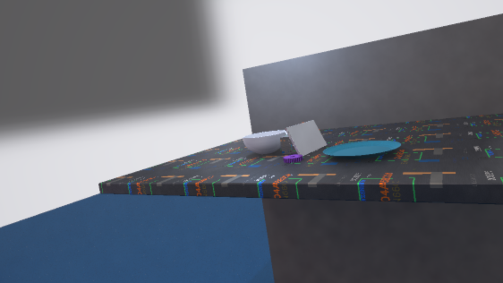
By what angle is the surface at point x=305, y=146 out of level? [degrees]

67 deg

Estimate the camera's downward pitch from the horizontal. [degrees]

7 deg

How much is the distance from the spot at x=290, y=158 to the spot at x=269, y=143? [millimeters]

150 millimetres

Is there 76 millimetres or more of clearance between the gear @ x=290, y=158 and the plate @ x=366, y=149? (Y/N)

N

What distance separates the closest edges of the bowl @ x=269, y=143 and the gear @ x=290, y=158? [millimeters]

108 millimetres

